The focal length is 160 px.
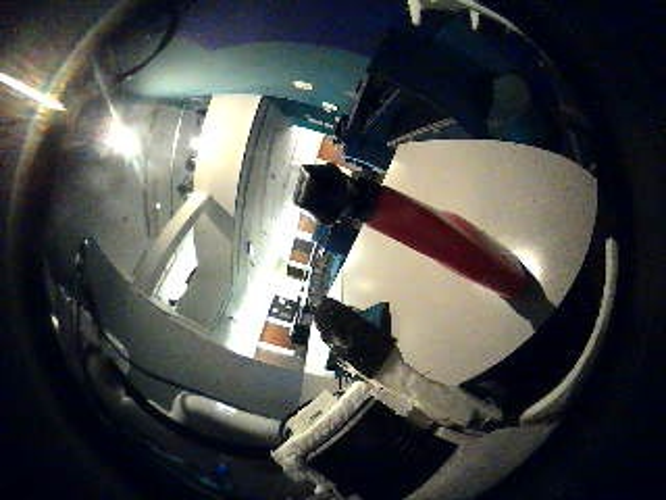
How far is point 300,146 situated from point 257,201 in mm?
3325

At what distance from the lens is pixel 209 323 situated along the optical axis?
339.5 cm

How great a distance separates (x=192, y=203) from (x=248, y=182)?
5.446 feet

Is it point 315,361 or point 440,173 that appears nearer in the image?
point 440,173

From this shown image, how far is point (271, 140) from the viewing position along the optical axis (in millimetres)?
4066

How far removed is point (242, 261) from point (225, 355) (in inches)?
140.32

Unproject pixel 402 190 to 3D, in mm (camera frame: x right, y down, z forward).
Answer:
(268, -214, 548)

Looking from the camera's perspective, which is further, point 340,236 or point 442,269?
point 340,236

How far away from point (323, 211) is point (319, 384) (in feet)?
3.29

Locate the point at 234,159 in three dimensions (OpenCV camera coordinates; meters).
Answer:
(-2.467, -2.204, 3.221)

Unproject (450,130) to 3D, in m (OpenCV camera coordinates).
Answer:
(0.866, -0.856, 0.790)

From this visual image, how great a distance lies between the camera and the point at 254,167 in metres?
3.88

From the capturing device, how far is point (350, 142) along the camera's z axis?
2406mm

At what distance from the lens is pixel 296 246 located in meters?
6.79

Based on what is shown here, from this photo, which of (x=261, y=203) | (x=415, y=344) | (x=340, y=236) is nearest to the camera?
(x=415, y=344)

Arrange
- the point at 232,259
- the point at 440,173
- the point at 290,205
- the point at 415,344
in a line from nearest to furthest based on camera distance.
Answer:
the point at 415,344
the point at 440,173
the point at 232,259
the point at 290,205

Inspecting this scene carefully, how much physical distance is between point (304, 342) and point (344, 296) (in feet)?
8.97

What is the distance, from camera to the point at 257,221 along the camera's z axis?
16.125ft

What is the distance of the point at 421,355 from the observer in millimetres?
241

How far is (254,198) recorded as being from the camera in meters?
4.43

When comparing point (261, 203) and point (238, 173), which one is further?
point (261, 203)

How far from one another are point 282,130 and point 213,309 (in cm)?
601.0

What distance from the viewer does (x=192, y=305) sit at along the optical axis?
3487mm
